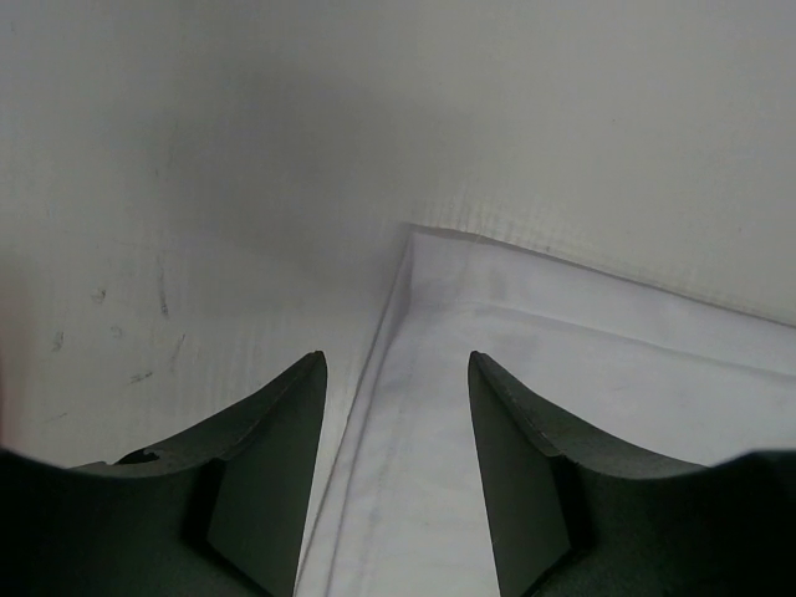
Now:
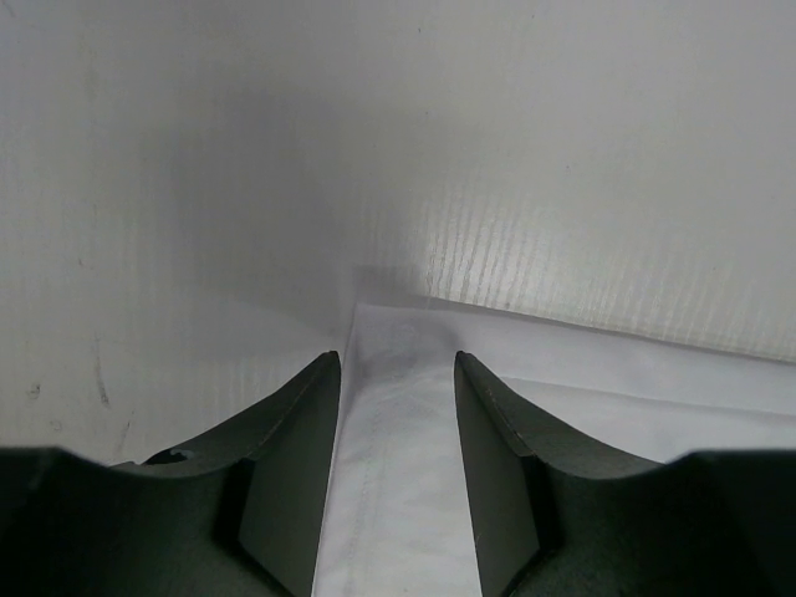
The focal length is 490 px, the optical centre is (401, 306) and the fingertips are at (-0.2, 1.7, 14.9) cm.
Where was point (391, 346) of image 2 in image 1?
[440, 275]
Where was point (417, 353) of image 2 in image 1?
[462, 287]
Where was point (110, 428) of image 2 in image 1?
[166, 339]
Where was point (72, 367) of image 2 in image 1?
[137, 275]
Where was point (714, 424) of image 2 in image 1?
[730, 380]
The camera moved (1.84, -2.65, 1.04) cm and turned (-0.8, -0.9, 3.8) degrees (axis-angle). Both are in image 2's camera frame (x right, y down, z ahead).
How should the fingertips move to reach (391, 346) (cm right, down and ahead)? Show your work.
Match in image 1: (440, 275)
Lens distortion: small
With the camera's turn undone = (440, 275) rotated by (0.8, 0.9, -3.8) degrees = (445, 265)
Disparity in y = 265 − 346 = -81 px
Pixels from centre = 265 − 306 = -41 px
Depth = (focal length × move down − pixels from centre × move ahead) ÷ disparity = (490 × (-2.65) − (-41) × 1.04) ÷ (-81) = (-1298.5 − (-42.64)) ÷ (-81) = -1255.86 ÷ (-81) = 15.5 cm
Right of the camera = (x − centre x) × depth ÷ focal length = (391 − 401) × 15.5 ÷ 490 = -0.3 cm
Down from the camera = (y − centre y) × depth ÷ focal length = (346 − 306) × 15.5 ÷ 490 = 1.3 cm
Offset = (right, down, depth) − fingertips = (-0.3, 1.3, 15.5) − (-0.2, 1.7, 14.9) = (-0.1, -0.4, 0.6) cm
Between the fingers? maybe
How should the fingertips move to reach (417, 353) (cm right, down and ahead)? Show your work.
Match in image 1: (462, 287)
Lens distortion: small
With the camera's turn undone = (462, 287) rotated by (0.8, 0.9, -3.8) degrees = (468, 276)
Disparity in y = 276 − 353 = -77 px
Pixels from centre = 276 − 306 = -30 px
Depth = (focal length × move down − pixels from centre × move ahead) ÷ disparity = (490 × (-2.65) − (-30) × 1.04) ÷ (-77) = (-1298.5 − (-31.2)) ÷ (-77) = -1267.3 ÷ (-77) = 16.5 cm
Right of the camera = (x − centre x) × depth ÷ focal length = (417 − 401) × 16.5 ÷ 490 = 0.5 cm
Down from the camera = (y − centre y) × depth ÷ focal length = (353 − 306) × 16.5 ÷ 490 = 1.6 cm
Offset = (right, down, depth) − fingertips = (0.5, 1.6, 16.5) − (-0.2, 1.7, 14.9) = (0.7, -0.1, 1.6) cm
Between the fingers? maybe
